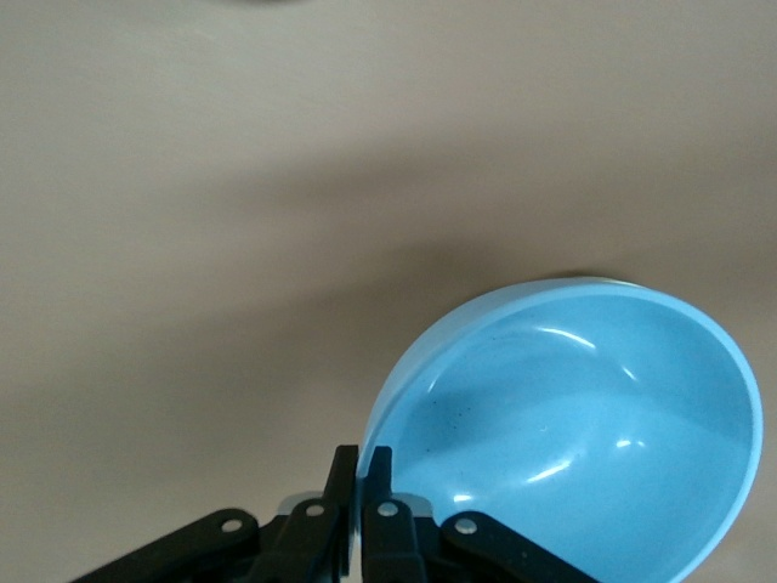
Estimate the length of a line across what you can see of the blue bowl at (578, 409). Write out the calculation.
Physical span: about 12.8 cm
Edges: (403, 356), (752, 480)
Span in the image = sqrt((752 - 403)^2 + (480 - 356)^2) = 370 px
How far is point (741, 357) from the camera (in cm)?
15.9
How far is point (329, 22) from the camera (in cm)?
27.2
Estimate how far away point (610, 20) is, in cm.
29.4
